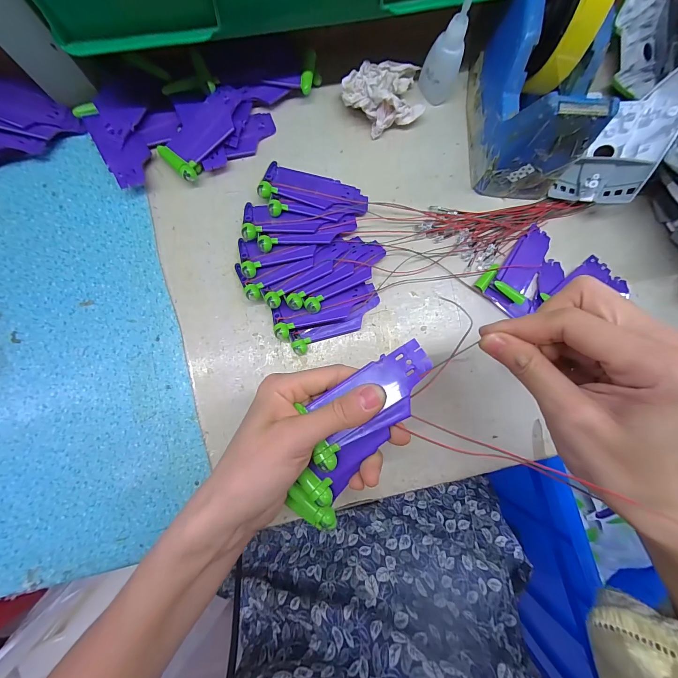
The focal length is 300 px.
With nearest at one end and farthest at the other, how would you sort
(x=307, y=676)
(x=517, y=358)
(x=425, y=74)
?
(x=517, y=358) → (x=307, y=676) → (x=425, y=74)

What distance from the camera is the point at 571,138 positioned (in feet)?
0.779

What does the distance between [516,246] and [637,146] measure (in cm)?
13.6

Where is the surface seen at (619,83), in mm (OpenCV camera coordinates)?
(282, -257, 305)

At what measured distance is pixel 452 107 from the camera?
12.19 inches

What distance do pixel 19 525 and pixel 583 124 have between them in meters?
0.545

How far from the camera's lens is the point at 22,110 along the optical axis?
261 mm

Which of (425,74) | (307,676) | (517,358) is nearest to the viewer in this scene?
(517,358)

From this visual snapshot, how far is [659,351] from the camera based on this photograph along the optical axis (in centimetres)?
12.6

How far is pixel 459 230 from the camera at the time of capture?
293mm

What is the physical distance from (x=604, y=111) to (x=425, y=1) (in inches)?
6.25

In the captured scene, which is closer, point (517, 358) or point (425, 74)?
point (517, 358)

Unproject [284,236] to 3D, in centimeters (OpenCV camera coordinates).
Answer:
(-5.0, -9.3, 27.5)

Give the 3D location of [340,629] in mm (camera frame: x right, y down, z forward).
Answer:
(1, 241, 251)

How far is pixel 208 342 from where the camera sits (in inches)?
10.85

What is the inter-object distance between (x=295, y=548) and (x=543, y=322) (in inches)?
14.26

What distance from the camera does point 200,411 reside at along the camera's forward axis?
0.886ft

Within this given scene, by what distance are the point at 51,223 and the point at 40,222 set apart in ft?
0.036

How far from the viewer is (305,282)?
27.2 cm

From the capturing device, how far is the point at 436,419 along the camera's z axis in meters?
0.286

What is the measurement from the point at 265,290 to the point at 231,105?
0.172 meters

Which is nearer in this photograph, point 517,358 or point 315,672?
point 517,358

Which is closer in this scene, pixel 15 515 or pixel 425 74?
pixel 15 515
